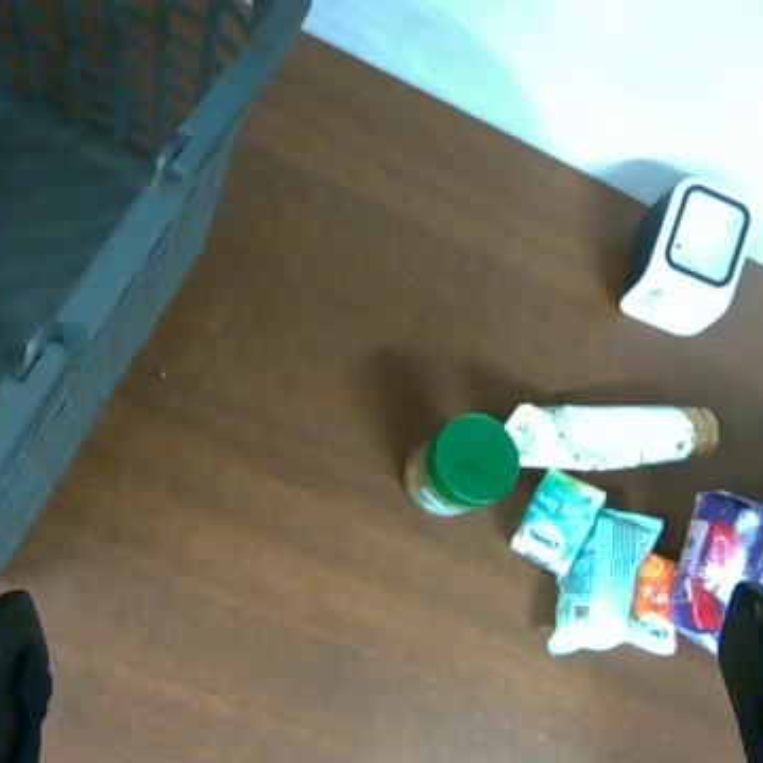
The straight-line distance between the gripper tips and the green round lid is 41.4 cm.
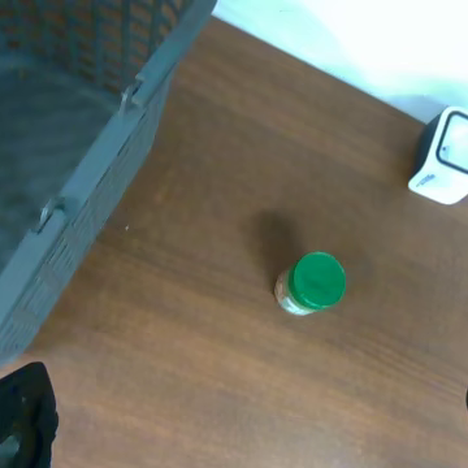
The straight-line distance between the gripper tips and the jar is 40.0 cm.
